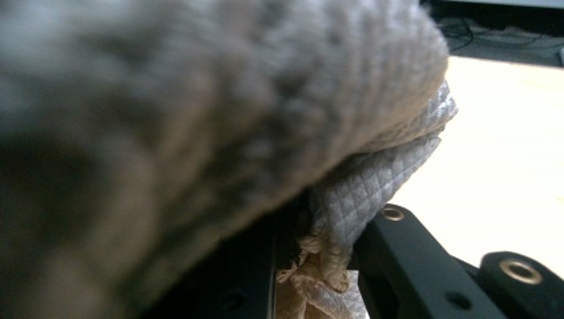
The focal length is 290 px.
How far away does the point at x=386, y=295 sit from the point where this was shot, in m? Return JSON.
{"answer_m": 0.067}
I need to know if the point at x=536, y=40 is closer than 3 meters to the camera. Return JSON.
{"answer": true}
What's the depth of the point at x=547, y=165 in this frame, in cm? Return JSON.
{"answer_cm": 20.5}
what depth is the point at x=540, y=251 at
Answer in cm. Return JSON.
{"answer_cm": 16.5}
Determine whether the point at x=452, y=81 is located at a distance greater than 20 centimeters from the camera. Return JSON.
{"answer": true}
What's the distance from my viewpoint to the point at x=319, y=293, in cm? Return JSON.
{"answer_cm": 8.8}
